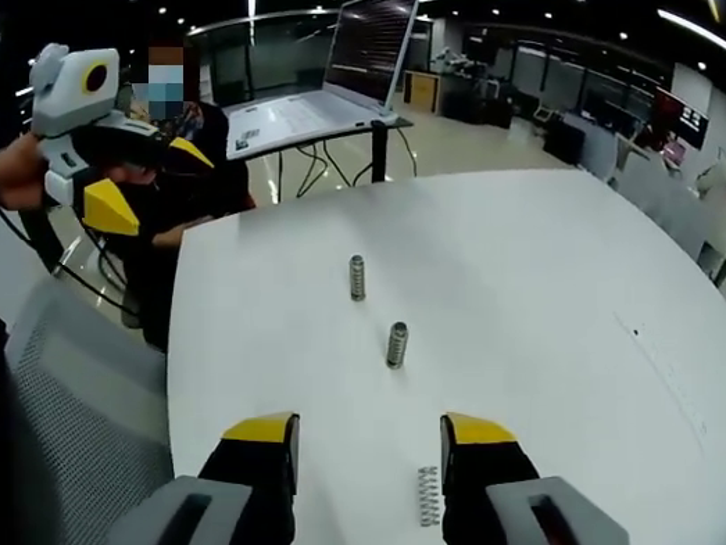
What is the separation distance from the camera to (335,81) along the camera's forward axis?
1.830ft

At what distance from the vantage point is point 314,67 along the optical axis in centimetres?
452.4

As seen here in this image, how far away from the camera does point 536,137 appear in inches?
157.73

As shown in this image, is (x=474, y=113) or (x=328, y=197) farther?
(x=474, y=113)

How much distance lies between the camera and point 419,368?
269 millimetres

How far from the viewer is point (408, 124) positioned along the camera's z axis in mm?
446

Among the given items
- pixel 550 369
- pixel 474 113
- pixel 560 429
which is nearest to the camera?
pixel 560 429

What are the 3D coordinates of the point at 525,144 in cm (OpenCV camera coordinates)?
(239.9, -193.7, 360.3)

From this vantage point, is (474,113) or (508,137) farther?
(474,113)

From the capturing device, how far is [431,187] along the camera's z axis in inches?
21.81

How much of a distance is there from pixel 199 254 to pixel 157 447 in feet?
0.957

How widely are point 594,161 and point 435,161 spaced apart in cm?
270.4

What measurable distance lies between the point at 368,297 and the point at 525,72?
18.906 feet

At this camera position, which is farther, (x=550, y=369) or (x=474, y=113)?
(x=474, y=113)

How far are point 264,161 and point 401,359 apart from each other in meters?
3.007

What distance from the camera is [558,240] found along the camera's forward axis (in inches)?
17.25

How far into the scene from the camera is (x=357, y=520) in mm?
164

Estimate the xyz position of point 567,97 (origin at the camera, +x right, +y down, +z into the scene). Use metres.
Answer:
(3.516, -3.117, 3.505)

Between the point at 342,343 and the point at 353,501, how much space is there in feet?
0.511

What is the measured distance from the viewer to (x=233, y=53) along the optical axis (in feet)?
12.967

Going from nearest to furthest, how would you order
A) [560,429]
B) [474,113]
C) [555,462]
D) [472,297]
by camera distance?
1. [555,462]
2. [560,429]
3. [472,297]
4. [474,113]

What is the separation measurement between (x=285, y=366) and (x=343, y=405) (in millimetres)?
71

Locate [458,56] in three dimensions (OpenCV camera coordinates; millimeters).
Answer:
(1675, -3865, 3963)
